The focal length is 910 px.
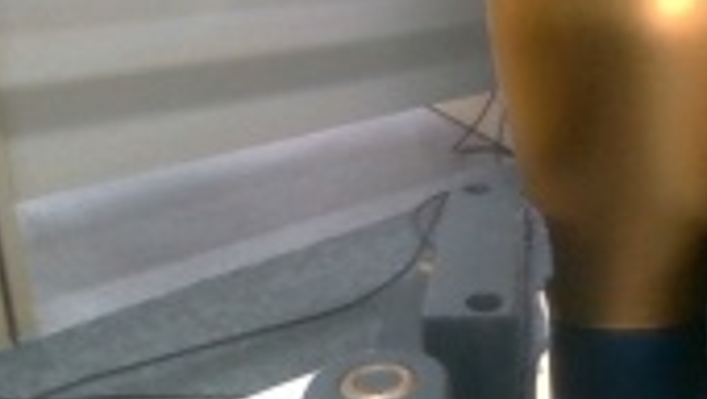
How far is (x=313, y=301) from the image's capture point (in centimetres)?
164.7

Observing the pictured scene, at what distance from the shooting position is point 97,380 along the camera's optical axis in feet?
4.780

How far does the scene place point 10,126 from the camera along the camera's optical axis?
1.368 m

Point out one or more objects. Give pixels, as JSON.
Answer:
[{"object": "large brush", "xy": [630, 101]}]

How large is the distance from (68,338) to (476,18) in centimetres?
92.1

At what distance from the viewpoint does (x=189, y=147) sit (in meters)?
1.533

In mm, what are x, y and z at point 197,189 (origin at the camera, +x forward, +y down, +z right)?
(1832, -21, -288)

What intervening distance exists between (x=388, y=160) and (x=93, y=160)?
737 mm

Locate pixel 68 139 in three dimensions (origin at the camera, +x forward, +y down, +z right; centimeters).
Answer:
(142.0, -8.9, -40.3)

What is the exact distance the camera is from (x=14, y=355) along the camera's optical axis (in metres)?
1.501

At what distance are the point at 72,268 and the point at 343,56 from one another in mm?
575

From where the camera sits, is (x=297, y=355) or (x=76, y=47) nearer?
(x=76, y=47)

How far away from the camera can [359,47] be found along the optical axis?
1.640 metres

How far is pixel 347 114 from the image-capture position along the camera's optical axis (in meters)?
1.692

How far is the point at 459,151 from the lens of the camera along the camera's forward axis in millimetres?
2101

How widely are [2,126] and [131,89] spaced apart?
0.181m
